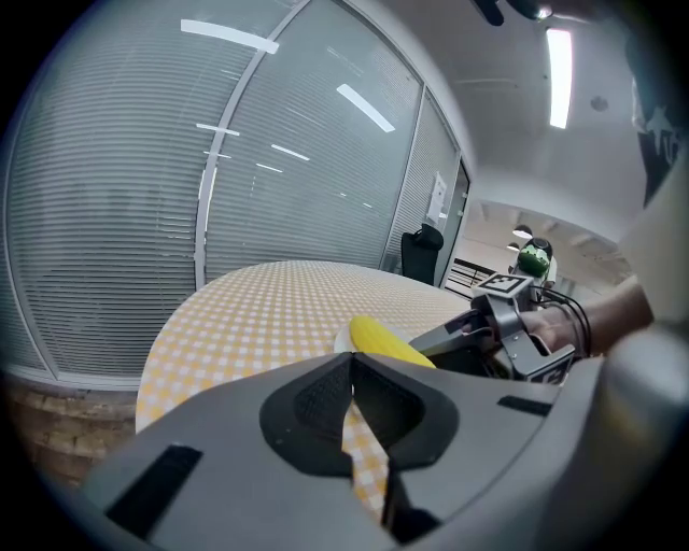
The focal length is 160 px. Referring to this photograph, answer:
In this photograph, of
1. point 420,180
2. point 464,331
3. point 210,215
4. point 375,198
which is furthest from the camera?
point 420,180

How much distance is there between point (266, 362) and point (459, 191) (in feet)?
10.021

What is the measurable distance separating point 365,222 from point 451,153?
1561 mm

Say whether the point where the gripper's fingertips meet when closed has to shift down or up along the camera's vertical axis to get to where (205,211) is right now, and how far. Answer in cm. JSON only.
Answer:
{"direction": "up", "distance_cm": 28.0}

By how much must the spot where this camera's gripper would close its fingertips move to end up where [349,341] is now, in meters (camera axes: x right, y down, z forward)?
(-0.003, 0.046, 0.124)

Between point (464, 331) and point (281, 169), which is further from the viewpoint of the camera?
point (281, 169)

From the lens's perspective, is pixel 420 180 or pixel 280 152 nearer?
pixel 280 152

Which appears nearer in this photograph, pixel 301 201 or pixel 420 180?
pixel 301 201

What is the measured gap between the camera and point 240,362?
0.150 m

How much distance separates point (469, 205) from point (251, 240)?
10.447 ft

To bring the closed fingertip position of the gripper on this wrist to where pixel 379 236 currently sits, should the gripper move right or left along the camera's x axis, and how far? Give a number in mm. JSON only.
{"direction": "right", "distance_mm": 223}

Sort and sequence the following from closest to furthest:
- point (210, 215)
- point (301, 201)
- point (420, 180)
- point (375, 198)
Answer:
point (210, 215), point (301, 201), point (375, 198), point (420, 180)

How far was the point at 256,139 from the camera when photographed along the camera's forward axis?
46.0cm

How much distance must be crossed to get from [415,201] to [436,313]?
3.631 ft

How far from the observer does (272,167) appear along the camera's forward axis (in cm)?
54.4

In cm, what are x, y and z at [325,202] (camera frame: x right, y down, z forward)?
(-10.0, -35.6, 75.2)

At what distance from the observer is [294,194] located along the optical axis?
644mm

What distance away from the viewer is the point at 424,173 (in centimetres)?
117.7

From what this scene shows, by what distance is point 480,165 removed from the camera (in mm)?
2086

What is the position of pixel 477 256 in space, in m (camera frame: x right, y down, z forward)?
(2.246, -0.322, 2.332)

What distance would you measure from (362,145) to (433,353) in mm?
987

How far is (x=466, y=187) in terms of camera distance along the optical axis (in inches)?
86.23

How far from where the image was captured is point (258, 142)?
1.540 ft

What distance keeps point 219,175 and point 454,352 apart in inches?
30.70

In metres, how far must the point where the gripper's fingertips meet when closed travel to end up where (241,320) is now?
0.198

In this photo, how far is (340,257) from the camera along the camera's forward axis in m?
0.943

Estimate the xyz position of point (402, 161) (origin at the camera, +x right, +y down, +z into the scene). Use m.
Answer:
(0.392, -0.797, 0.970)
